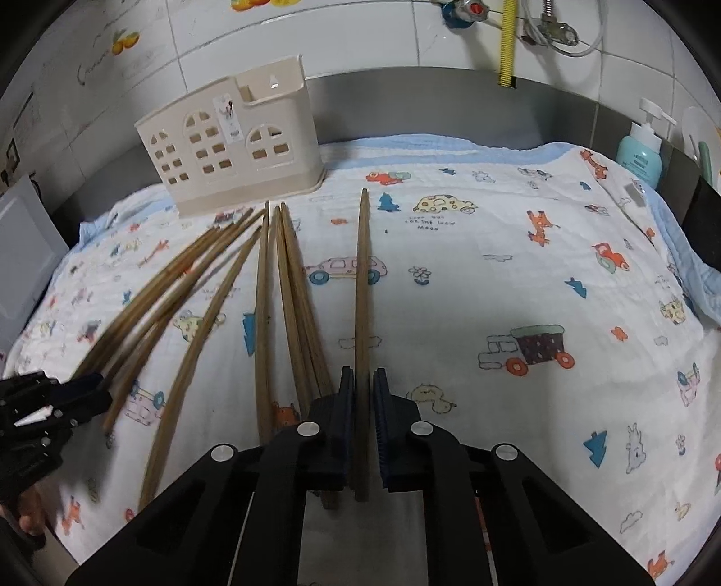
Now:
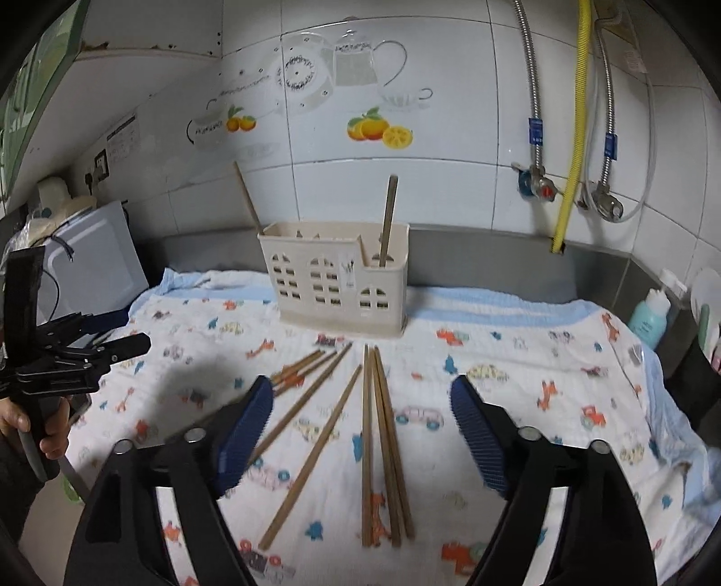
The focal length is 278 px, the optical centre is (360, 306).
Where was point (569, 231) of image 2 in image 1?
[518, 65]
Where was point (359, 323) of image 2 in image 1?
[261, 184]
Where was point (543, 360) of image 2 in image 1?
[520, 191]
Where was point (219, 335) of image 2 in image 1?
[119, 258]
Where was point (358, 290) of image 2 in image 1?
[245, 136]
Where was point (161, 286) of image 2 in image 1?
[79, 243]
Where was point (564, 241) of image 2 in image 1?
[514, 75]
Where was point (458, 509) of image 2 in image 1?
[442, 417]
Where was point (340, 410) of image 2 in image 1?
[230, 286]
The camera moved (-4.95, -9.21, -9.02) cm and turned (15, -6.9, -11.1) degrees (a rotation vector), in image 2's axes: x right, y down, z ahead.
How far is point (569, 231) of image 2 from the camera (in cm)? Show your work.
Same point in image 1: (518, 65)
Lens distortion: too large to triangulate
Depth by eye ~ 36.4 cm
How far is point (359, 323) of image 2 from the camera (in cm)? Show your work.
Same point in image 1: (261, 184)
Lens distortion: too large to triangulate
Depth by eye ~ 37.5 cm
